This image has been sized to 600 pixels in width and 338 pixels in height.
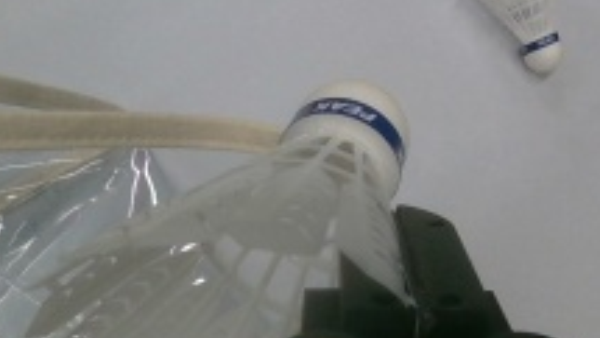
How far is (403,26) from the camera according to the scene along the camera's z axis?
41.0 centimetres

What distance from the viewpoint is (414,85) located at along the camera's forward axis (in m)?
0.397

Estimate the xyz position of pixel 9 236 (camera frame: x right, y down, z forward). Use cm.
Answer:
(-14.4, 3.4, 30.8)

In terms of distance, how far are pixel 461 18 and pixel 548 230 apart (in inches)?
6.18

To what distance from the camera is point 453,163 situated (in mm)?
385

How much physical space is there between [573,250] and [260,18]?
25.0 centimetres

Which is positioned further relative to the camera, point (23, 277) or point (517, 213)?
point (517, 213)

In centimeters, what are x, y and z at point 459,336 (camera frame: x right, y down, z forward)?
(2.1, 2.2, 7.7)

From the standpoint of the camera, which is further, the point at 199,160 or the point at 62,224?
the point at 199,160

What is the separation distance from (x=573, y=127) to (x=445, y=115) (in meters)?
0.099

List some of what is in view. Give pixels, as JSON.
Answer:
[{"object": "held shuttlecock", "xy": [297, 208]}]

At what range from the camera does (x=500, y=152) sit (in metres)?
0.397

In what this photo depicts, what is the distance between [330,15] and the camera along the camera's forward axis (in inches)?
15.70

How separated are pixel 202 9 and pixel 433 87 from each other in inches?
6.07

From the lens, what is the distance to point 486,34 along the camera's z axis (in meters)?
0.424

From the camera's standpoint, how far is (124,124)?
0.591 feet

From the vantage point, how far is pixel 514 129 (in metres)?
0.404

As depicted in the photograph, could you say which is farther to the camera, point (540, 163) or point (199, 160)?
point (540, 163)
